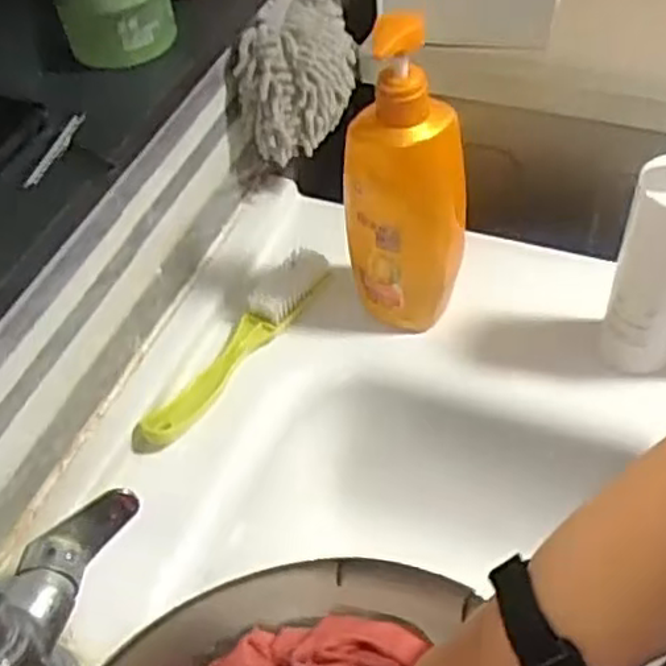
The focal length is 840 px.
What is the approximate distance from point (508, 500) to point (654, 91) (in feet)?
1.215

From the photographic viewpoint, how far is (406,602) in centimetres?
55.6

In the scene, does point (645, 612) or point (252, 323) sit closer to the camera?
point (645, 612)

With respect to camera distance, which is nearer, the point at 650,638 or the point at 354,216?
the point at 650,638

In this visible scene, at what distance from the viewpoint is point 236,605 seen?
0.573 meters

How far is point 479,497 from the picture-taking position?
727mm

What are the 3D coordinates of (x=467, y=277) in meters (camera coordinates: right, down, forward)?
(0.127, -0.052, 0.794)

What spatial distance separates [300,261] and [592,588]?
1.497 ft

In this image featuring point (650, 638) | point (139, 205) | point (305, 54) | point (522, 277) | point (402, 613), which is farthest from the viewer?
point (522, 277)

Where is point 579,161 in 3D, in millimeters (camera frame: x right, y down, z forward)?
(228, -158, 780)

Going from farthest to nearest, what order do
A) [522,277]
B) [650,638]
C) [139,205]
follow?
[522,277]
[139,205]
[650,638]

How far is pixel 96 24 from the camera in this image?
474 mm

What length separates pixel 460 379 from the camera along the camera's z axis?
0.693 meters

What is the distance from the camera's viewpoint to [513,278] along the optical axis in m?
0.785

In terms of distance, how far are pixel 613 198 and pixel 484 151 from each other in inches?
5.11

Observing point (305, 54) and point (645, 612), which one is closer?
point (645, 612)

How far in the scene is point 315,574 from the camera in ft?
1.885

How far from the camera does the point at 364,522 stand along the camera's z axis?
2.545ft

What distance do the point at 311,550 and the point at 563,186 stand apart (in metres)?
0.426

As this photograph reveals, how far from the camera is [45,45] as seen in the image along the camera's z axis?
1.582 ft

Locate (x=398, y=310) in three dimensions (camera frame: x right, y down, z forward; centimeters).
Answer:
(5.5, -1.8, 70.1)

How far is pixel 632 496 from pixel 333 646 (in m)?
0.236

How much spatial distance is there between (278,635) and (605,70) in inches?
21.39
